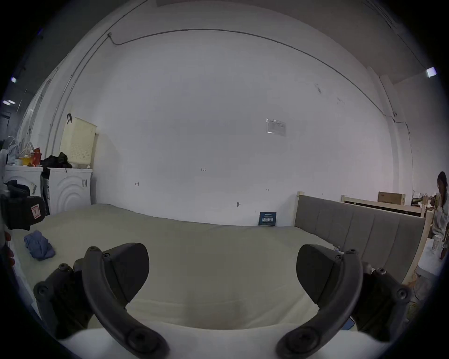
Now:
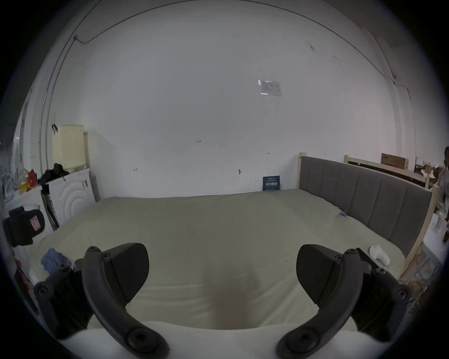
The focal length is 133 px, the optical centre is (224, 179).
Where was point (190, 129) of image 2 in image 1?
[197, 156]
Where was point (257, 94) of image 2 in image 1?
[263, 132]
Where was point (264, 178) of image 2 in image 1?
[261, 213]
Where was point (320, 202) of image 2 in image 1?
[314, 239]
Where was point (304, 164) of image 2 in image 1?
[301, 203]
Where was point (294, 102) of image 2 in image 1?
[297, 143]
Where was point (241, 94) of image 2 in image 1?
[249, 130]
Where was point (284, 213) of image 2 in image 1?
[278, 247]
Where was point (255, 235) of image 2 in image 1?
[247, 265]
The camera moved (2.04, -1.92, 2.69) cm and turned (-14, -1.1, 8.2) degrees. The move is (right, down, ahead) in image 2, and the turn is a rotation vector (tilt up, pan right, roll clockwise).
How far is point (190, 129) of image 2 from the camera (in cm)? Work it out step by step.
Match in image 1: (197, 156)
Lens distortion: small
With the camera's turn undone = (197, 156) rotated by (14, 1.1, -8.2) degrees = (192, 125)
Parallax in y = 125 - 129 = -4 px, too small to triangulate
Depth by eye ~ 104.9 cm
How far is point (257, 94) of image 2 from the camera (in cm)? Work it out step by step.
Match in image 1: (263, 132)
Lens distortion: too large to triangulate
Depth by eye ~ 102.0 cm
